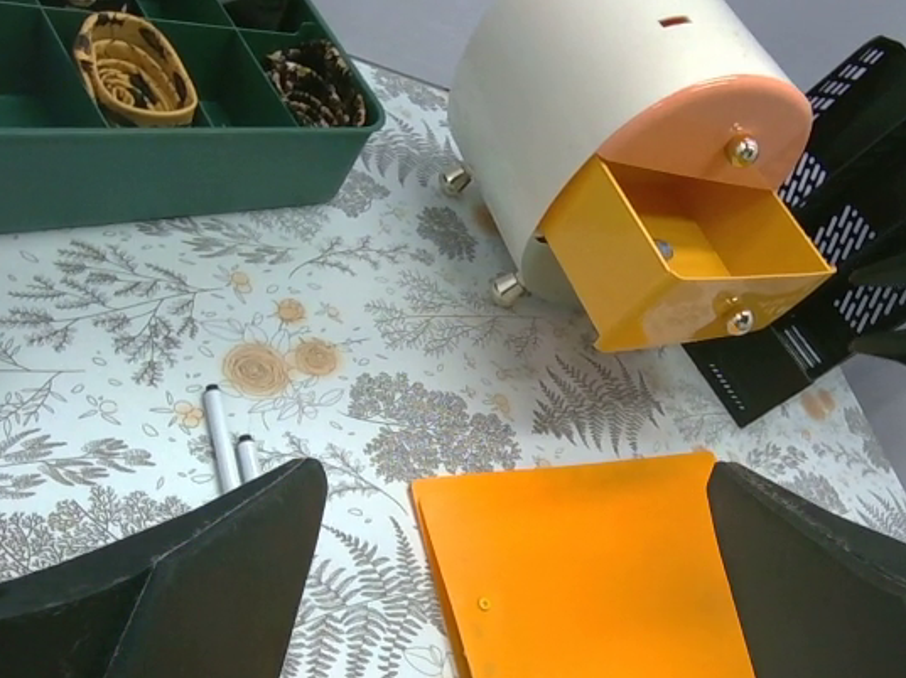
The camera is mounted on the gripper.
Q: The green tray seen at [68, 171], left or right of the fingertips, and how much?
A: left 244 millimetres
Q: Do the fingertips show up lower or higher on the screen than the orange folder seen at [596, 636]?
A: higher
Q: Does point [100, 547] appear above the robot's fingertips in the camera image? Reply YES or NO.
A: NO
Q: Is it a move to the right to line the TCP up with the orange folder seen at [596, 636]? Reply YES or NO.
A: YES
